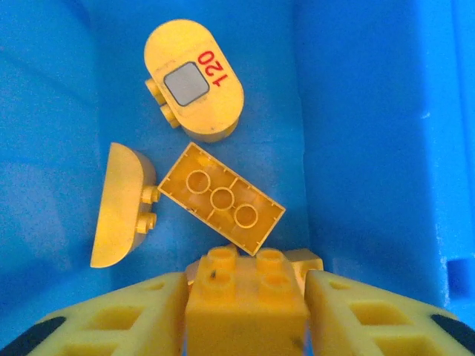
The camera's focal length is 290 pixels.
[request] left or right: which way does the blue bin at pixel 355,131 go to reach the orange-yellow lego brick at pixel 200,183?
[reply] left
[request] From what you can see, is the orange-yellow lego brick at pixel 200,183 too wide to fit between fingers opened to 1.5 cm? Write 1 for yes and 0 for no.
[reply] 1
